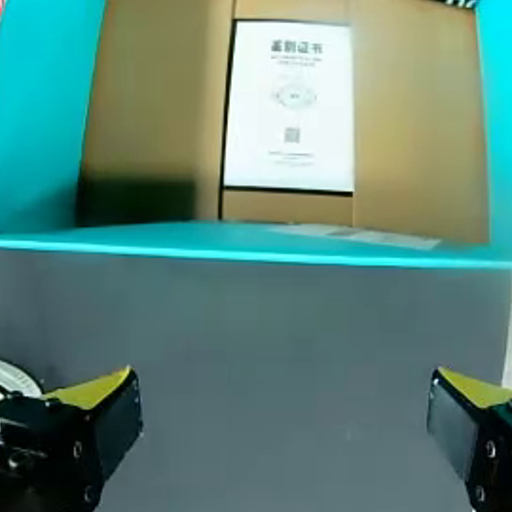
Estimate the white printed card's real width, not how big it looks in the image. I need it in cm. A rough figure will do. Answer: 11
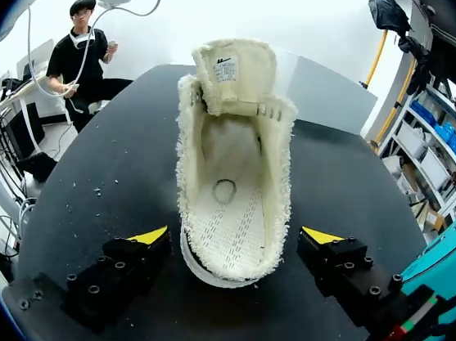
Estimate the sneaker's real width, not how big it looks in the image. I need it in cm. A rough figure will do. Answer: 8
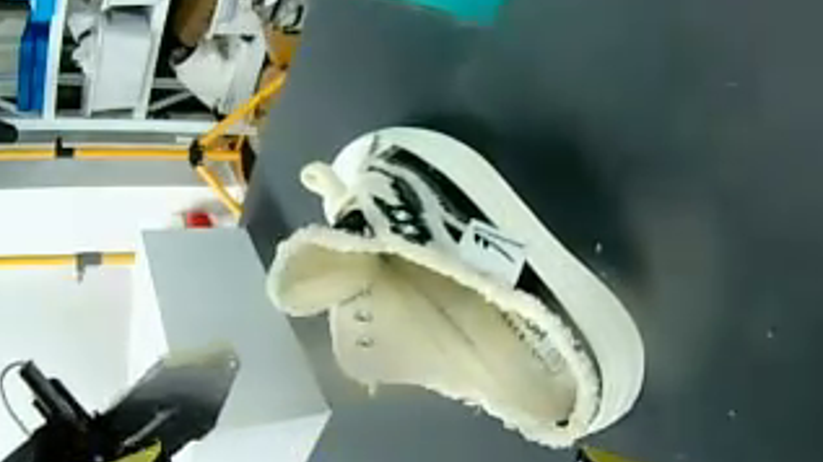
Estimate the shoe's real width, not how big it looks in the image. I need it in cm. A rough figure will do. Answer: 13
